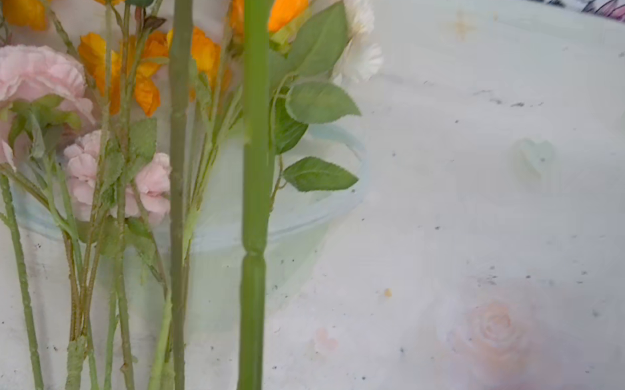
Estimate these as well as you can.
[request] pixel (x=132, y=385) or pixel (x=306, y=94) nearer to camera
[reply] Pixel (x=132, y=385).
[request] the depth at pixel (x=144, y=199)? No need to be exact.
[reply] 11 inches.
[request] What's the camera depth reading for pixel (x=395, y=3)? No need to be exact.
[reply] 18 inches.
